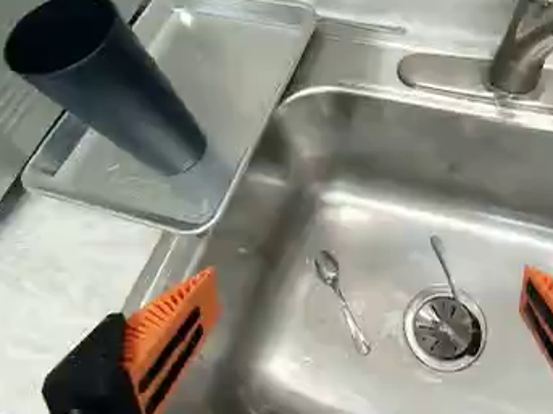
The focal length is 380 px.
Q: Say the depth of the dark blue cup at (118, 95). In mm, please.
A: 342 mm
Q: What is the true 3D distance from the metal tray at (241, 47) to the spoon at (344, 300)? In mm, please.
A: 377 mm
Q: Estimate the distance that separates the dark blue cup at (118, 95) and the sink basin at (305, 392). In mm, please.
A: 419 mm
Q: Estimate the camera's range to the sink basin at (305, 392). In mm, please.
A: 529 mm
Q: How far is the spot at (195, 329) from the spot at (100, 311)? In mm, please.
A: 274 mm
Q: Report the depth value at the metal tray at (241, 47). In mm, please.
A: 517 mm
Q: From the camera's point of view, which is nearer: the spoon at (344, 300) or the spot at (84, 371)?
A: the spot at (84, 371)
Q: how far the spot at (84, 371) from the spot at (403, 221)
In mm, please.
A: 508 mm
